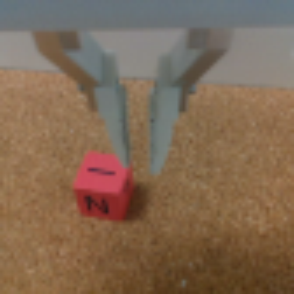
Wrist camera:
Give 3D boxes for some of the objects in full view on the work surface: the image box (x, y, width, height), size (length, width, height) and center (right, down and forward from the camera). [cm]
red cube: [74, 150, 59, 70]; [3.7, 3.6, 3.6]; [-3.1, 3.1, 27.8] cm

